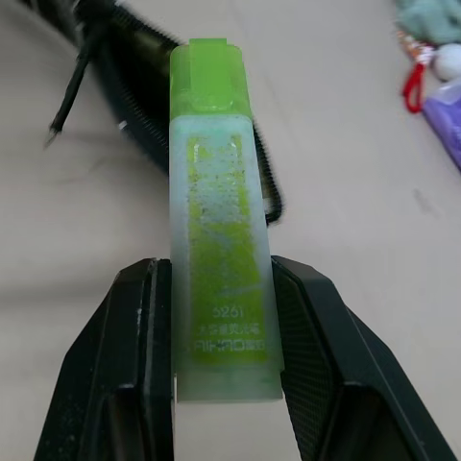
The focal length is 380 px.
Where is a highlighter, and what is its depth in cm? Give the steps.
Location: (221, 240)
Edge pixels: (170, 221), (265, 219)
Size in pixels = sqrt((265 - 170)**2 + (221 - 219)**2) = 95 px
True size ~ 2.4 cm
Distance = focal length * true size / size in pixels = 380 * 2.4 / 95 = 9.6 cm
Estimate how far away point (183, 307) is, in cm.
8.4
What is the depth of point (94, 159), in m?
0.229
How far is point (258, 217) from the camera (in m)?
0.096
